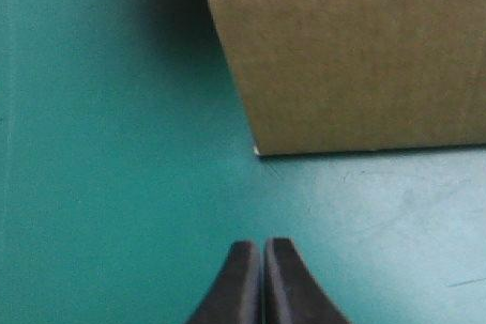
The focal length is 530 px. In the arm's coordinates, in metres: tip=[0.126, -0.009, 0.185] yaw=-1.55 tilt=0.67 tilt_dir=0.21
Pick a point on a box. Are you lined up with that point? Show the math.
Box: at (418, 28)
Where the gripper would land if lowered straight down: (303, 288)
Offset right in the image ≈ 0.047 m
Offset up in the image ≈ 0.076 m
Image right, in the arm's axes = (cos(yaw), sin(yaw)) = (cos(-1.55), sin(-1.55)) = (0.021, -1.000)
Image up, in the arm's axes = (-sin(yaw), cos(yaw)) = (1.000, 0.021)
Move = offset right · image right + offset up · image up = 0.047 · (0.021, -1.000) + 0.076 · (1.000, 0.021) = (0.077, -0.045) m
Goal = tip + move = (0.126, -0.009) + (0.077, -0.045) = (0.203, -0.054) m
Length of the move = √(0.077² + (-0.045)²) = 0.089 m
Lined up (within 0.02 m)? 0.089 ≥ 0.02, so no
